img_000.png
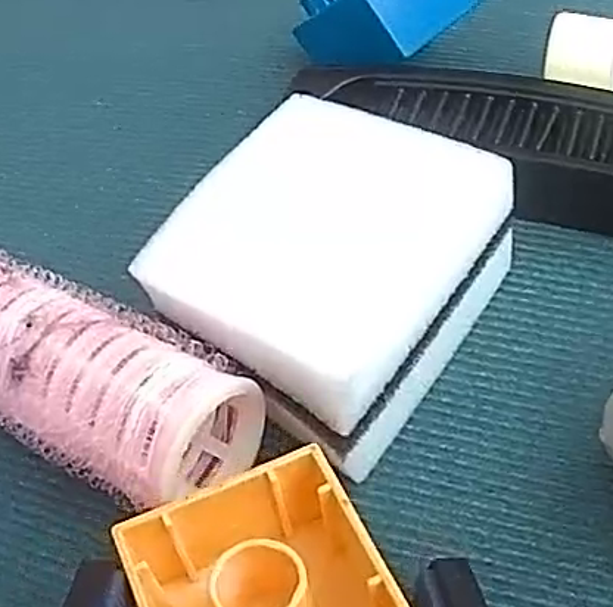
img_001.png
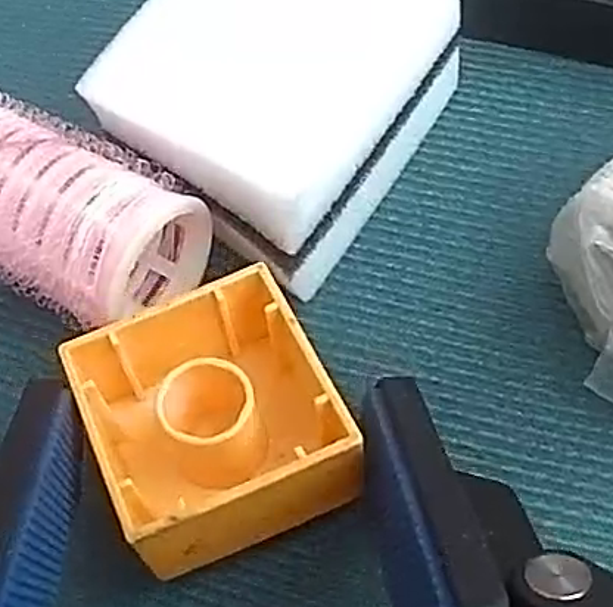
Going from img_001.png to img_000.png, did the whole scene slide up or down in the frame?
down
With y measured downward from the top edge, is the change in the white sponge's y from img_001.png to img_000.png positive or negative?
positive
